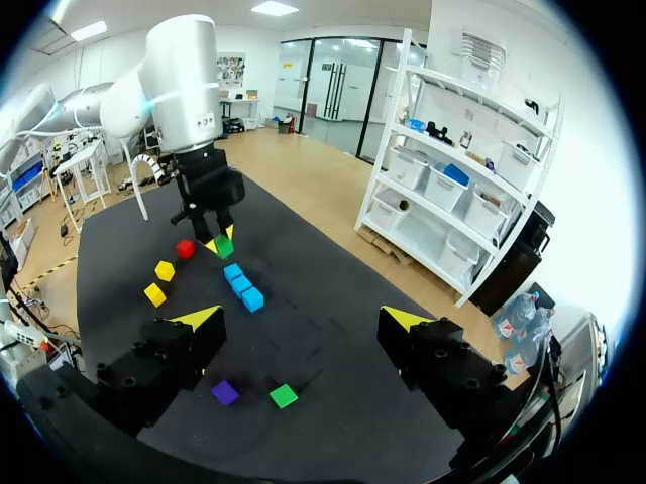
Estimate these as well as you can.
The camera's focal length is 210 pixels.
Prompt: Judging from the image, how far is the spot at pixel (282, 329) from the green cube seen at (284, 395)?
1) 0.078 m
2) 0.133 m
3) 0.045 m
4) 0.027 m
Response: 2)

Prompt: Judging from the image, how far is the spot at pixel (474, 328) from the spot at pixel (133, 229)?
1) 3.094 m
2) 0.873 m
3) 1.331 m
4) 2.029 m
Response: 4)

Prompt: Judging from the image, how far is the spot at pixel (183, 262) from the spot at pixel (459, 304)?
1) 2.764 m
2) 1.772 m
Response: 2)

